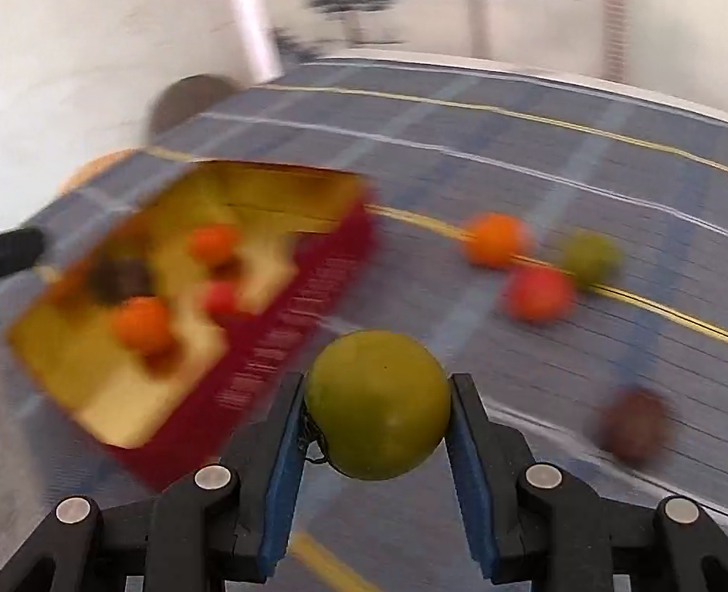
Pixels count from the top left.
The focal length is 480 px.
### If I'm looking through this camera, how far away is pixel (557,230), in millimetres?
About 321 millimetres.

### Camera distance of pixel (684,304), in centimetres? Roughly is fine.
About 25 centimetres.

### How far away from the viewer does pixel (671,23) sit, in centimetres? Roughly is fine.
About 63 centimetres.

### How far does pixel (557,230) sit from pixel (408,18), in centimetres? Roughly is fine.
About 123 centimetres.

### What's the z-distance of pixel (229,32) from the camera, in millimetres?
About 1706 millimetres.

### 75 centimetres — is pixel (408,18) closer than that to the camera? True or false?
False.

